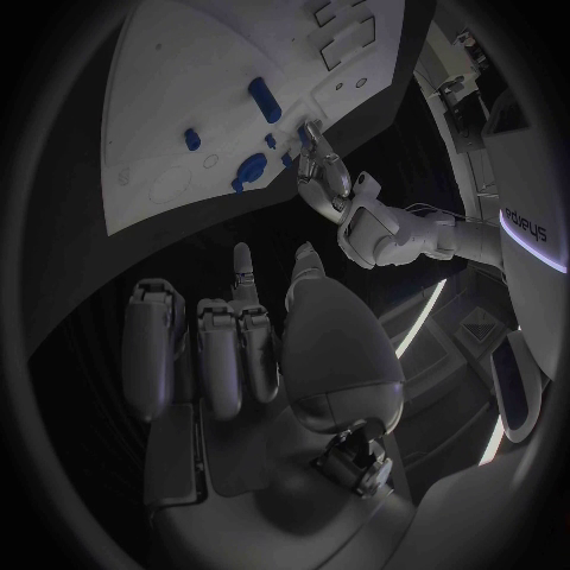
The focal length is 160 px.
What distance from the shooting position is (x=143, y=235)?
8.20 inches

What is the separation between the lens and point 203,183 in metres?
0.220

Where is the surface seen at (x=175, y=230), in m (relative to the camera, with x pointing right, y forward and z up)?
(-0.228, 0.288, 0.092)

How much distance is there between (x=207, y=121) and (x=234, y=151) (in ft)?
0.320

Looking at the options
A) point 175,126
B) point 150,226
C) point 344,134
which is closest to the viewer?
point 175,126

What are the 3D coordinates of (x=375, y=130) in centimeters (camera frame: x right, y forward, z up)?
(36.1, 43.6, 47.4)

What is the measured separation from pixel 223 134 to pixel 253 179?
0.146 m

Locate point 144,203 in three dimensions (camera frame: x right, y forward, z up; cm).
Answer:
(-17.9, 15.1, 8.5)

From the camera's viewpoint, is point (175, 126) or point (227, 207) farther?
point (227, 207)

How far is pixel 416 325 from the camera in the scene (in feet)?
3.936

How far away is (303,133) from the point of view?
0.225 m

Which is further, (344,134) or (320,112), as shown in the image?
(344,134)

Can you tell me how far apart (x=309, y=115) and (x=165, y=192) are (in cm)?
24.2

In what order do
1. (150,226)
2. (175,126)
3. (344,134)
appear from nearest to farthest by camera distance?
1. (175,126)
2. (150,226)
3. (344,134)

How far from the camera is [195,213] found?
29.0 centimetres

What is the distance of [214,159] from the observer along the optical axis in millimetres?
188

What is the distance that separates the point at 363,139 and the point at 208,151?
64.2cm

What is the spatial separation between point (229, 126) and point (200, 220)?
9.54 inches

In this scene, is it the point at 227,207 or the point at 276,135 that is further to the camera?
the point at 227,207

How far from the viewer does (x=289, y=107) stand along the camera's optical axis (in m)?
0.175

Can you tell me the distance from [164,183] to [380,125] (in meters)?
0.675

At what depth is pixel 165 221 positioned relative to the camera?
23.2cm

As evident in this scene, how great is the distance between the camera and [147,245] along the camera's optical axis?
9.63 inches
